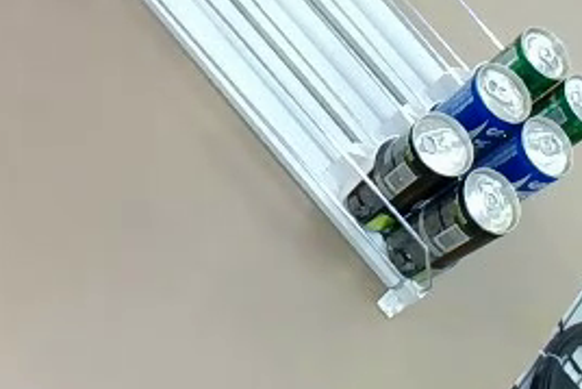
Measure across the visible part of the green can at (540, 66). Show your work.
Physical size ~ 5.0 cm
Endpoints: (517, 40), (557, 86)
Size in pixels = sqrt((557 - 517)**2 + (86 - 40)**2) = 61 px
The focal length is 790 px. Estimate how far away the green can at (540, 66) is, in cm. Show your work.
Distance = focal length * physical size / size in pixels = 790 * 5.0 / 61 = 64.8 cm
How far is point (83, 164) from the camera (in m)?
0.570
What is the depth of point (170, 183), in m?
0.596
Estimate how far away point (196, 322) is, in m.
0.565
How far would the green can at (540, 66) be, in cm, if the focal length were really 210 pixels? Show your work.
Distance = focal length * physical size / size in pixels = 210 * 5.0 / 61 = 17.2 cm
